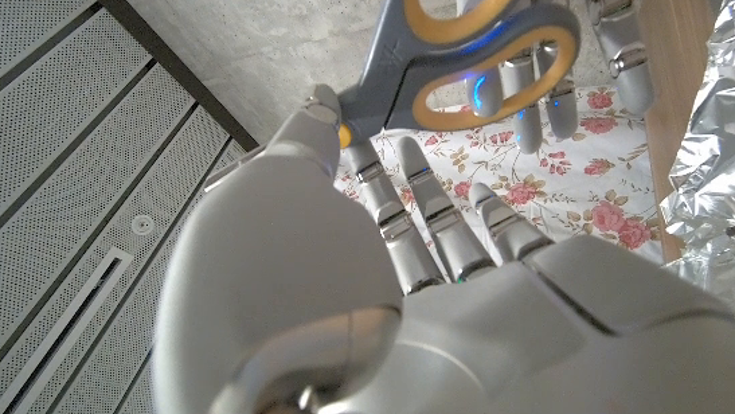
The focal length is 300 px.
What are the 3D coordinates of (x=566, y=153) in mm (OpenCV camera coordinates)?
(439, -107, 631)

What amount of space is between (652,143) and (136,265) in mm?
1565

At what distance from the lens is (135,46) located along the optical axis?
1.179 m

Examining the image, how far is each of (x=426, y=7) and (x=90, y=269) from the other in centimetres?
132.5

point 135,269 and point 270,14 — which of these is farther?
point 135,269

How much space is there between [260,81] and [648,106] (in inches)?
51.52

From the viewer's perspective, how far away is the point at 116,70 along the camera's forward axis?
3.715 feet

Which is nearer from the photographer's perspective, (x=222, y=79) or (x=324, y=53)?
(x=324, y=53)

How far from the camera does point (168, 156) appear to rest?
1.270 metres

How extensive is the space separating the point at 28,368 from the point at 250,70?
1127 millimetres

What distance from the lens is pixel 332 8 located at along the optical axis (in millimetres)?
901

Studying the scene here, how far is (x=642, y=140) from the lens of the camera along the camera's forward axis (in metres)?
0.561

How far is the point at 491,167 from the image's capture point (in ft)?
2.335

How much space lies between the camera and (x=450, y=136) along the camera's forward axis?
0.818 m

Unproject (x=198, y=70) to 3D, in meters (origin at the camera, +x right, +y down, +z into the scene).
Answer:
(-0.714, -0.533, 1.320)

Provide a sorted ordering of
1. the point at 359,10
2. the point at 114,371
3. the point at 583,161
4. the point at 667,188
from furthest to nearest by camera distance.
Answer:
the point at 114,371 → the point at 359,10 → the point at 583,161 → the point at 667,188

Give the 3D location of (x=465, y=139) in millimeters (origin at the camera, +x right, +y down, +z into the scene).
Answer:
(266, -167, 787)

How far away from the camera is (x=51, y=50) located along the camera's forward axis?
100.7cm

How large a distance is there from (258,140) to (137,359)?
1.005 m

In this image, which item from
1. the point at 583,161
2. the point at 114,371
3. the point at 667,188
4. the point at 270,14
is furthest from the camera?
the point at 114,371

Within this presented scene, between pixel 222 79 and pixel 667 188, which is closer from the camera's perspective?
pixel 667 188

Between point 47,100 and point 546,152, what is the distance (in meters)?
1.455

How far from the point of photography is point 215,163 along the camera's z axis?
143.7 centimetres
